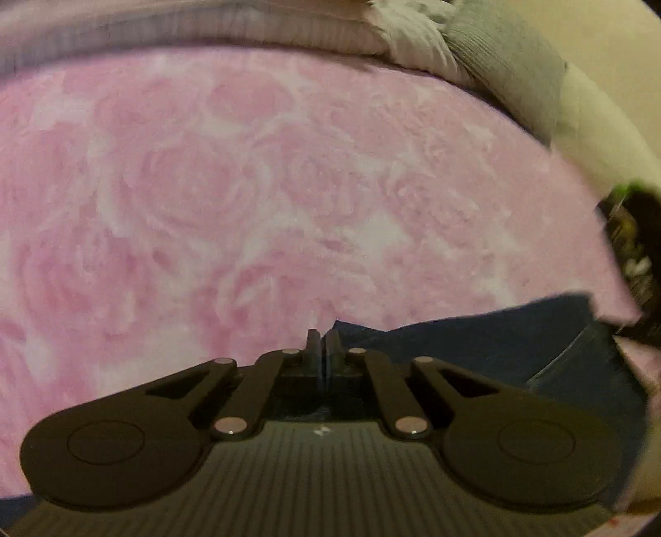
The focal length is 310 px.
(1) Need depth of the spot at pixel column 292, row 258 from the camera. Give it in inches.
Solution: about 7.9 inches
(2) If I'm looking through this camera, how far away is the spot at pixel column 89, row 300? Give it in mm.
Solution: about 139 millimeters
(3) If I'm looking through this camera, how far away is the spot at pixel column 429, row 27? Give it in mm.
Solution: about 499 millimeters
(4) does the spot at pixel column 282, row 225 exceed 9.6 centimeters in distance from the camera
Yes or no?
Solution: yes
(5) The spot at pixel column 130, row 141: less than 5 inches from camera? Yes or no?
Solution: no
